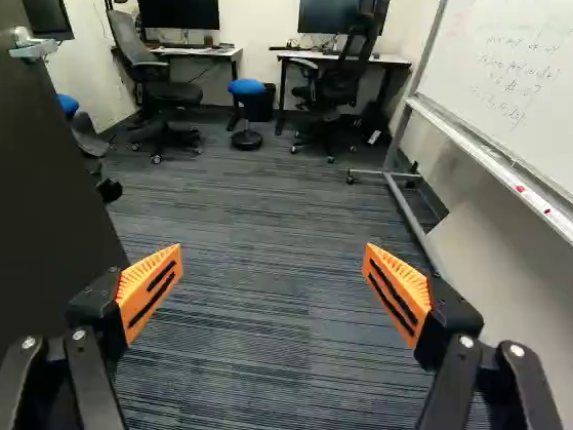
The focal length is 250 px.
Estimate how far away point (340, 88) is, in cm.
204.1
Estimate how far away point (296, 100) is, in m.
3.08
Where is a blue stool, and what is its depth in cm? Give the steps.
Pixel: (248, 90)
Opposite edges: (247, 78), (247, 150)
Apparent span = 150 - 78 = 72 px
Real span: about 63.1 cm
Depth = focal length * real span / apparent span = 250 * 63.1 / 72 = 219.1 cm
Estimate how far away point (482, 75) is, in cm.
102.5
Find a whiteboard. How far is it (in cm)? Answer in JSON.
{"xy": [505, 68], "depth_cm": 91.1}
